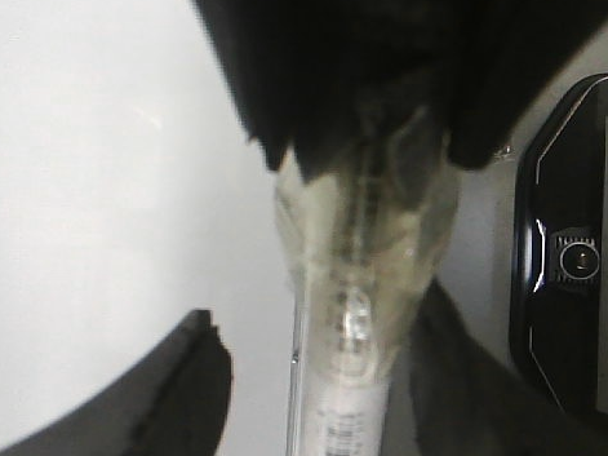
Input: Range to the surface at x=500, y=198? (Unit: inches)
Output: 40.1
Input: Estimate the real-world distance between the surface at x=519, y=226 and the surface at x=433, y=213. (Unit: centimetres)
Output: 95.9
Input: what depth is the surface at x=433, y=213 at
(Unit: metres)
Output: 0.076
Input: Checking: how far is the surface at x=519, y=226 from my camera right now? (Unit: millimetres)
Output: 980
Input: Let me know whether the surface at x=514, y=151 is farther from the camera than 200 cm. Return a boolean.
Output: False
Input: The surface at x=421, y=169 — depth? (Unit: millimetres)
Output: 72
